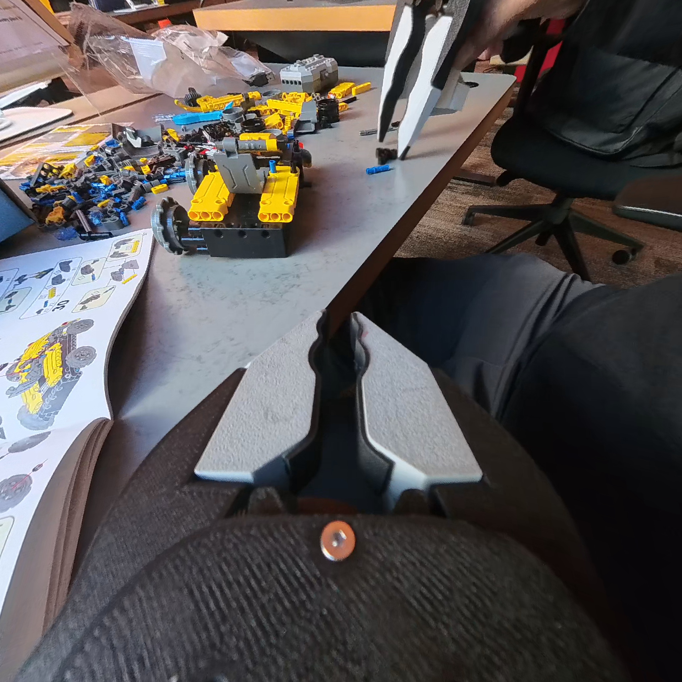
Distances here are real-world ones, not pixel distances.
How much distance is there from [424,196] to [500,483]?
27.1 cm

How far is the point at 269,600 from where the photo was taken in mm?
43

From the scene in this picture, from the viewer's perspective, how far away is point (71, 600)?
47 millimetres

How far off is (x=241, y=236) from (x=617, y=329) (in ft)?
0.80

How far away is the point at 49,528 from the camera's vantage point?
0.336 feet

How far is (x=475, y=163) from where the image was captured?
172.0 cm

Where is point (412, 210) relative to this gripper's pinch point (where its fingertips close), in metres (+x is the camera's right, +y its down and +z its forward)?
(0.065, -0.103, 0.106)

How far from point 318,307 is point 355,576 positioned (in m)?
0.15

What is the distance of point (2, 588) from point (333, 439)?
117 mm

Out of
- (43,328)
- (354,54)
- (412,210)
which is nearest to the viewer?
(43,328)

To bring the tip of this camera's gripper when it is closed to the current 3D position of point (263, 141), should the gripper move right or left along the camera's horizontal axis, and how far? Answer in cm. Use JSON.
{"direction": "left", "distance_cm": 6.0}

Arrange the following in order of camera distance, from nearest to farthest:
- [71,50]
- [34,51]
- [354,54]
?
[34,51] → [71,50] → [354,54]

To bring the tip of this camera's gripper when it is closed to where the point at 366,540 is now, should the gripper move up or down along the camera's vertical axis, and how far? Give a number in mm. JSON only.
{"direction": "down", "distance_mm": 50}

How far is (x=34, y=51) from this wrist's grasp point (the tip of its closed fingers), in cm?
66.2

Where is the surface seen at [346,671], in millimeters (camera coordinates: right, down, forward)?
(1, 43, 37)

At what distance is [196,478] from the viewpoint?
0.06m

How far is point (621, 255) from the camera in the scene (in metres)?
1.11

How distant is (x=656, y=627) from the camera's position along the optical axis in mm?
103

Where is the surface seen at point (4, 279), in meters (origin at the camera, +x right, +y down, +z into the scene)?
(-0.259, -0.047, 0.220)

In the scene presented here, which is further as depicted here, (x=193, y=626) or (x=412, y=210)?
(x=412, y=210)

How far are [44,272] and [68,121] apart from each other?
1.513ft

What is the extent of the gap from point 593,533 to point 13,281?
395 millimetres

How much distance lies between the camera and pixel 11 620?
8.6 centimetres

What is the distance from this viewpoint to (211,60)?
493mm

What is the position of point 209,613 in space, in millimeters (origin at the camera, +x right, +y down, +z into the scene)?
(-19, 40, 42)

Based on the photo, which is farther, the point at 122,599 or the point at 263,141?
the point at 263,141

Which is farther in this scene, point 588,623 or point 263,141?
point 263,141
